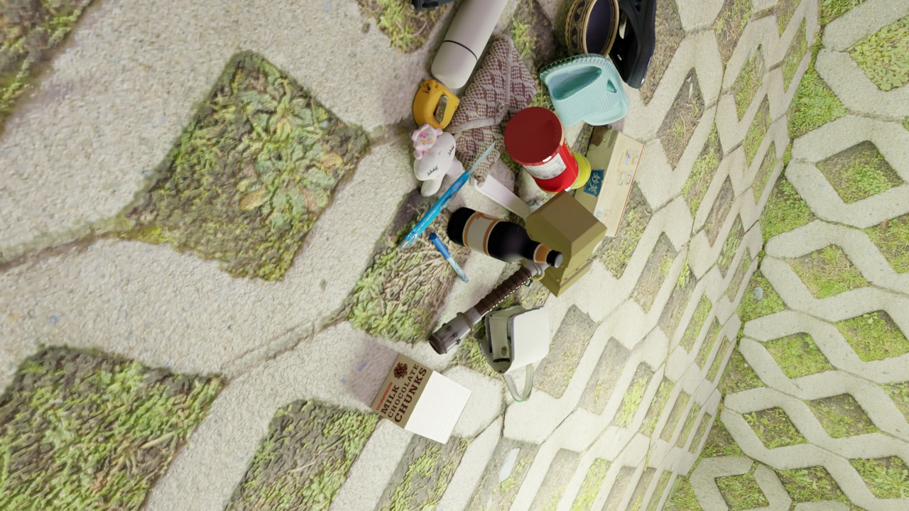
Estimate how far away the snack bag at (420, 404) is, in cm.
105.2
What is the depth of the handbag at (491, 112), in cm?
94.8
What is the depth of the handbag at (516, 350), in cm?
120.4
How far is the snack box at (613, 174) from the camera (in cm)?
132.9
